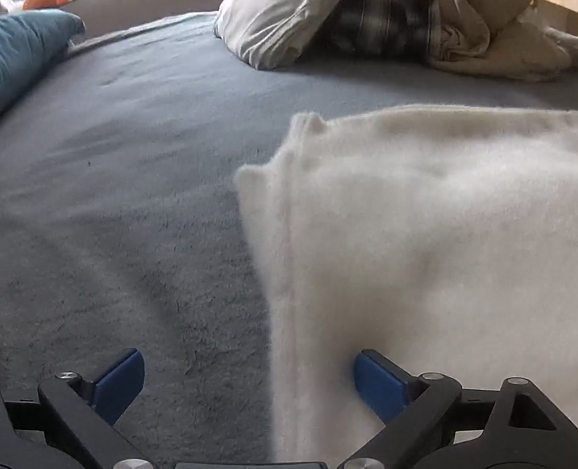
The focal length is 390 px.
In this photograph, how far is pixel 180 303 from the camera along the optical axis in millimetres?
201

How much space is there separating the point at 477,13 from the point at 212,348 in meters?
0.497

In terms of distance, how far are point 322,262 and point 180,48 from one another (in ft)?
2.006

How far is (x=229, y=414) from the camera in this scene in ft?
0.506

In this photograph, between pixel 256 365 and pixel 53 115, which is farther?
pixel 53 115

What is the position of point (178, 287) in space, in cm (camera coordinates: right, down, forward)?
(-6.1, 2.9, 21.0)

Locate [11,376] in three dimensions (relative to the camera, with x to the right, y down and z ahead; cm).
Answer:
(-15.3, 7.7, 16.6)

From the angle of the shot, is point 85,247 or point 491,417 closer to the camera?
point 491,417

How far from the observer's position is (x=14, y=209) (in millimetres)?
285

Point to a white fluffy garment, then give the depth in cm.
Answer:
(455, 260), 17.3 cm

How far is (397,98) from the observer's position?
37.2cm

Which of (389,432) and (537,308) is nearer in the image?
(389,432)

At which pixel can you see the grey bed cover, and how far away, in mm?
[80,192], 294 mm

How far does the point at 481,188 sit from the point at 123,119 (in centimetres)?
36.2

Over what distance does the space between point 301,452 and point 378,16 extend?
0.478 metres

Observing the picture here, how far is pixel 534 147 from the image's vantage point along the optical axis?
0.867 feet

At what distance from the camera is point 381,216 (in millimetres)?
198

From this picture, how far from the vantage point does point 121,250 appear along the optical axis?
0.774 ft

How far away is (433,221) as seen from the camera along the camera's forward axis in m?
0.192
